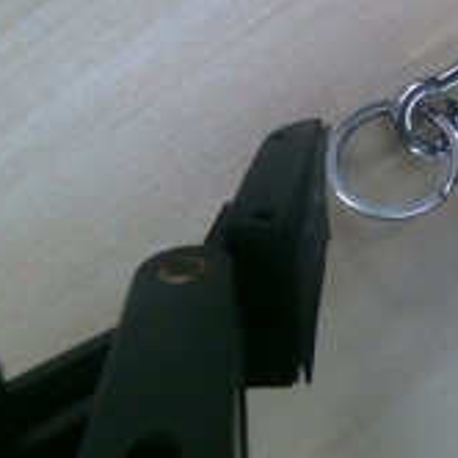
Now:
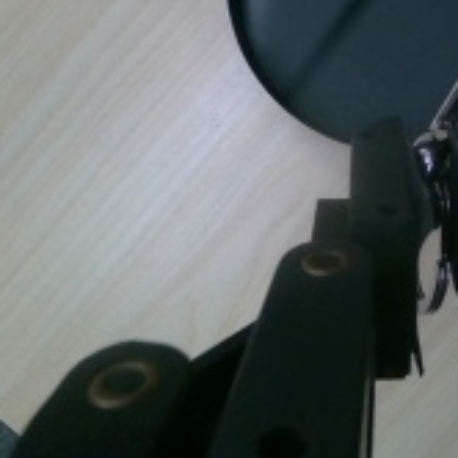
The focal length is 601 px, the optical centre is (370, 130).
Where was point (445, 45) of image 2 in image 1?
out of view
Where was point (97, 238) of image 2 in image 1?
out of view
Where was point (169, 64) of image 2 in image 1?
out of view
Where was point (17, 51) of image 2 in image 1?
out of view
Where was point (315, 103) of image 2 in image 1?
out of view
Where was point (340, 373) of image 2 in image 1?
on the gripper
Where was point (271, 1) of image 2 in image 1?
out of view
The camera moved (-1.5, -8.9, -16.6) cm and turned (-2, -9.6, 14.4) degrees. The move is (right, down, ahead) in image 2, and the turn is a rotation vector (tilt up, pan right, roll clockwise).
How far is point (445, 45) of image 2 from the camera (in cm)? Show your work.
In image 1: out of view, so can't triangulate
Depth: about 29.8 cm
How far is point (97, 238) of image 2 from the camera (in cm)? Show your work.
In image 1: out of view, so can't triangulate
Depth: about 30.3 cm
